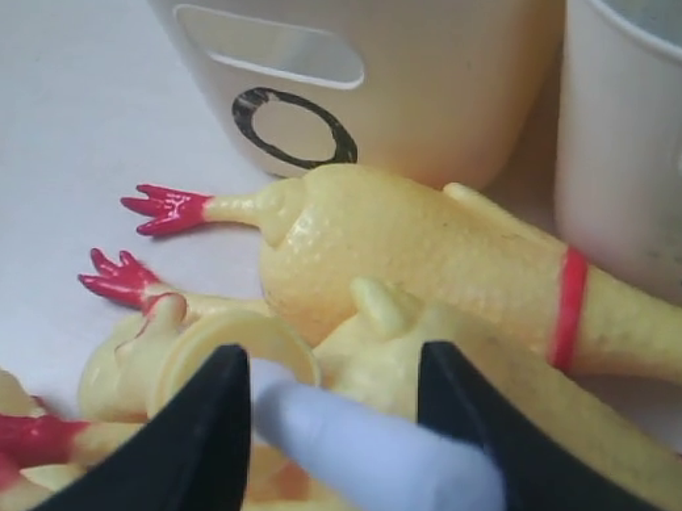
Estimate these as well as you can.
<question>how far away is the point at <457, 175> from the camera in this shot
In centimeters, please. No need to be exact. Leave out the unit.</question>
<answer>28</answer>
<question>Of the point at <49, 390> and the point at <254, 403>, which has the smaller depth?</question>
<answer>point at <254, 403></answer>
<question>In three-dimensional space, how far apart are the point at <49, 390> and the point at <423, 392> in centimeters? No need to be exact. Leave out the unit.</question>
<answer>24</answer>
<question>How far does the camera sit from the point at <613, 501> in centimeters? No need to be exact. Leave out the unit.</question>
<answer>7</answer>
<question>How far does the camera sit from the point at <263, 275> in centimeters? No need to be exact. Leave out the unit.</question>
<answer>24</answer>
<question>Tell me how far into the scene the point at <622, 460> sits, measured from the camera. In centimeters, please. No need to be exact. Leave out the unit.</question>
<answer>18</answer>
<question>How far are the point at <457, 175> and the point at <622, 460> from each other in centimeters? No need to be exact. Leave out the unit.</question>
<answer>14</answer>
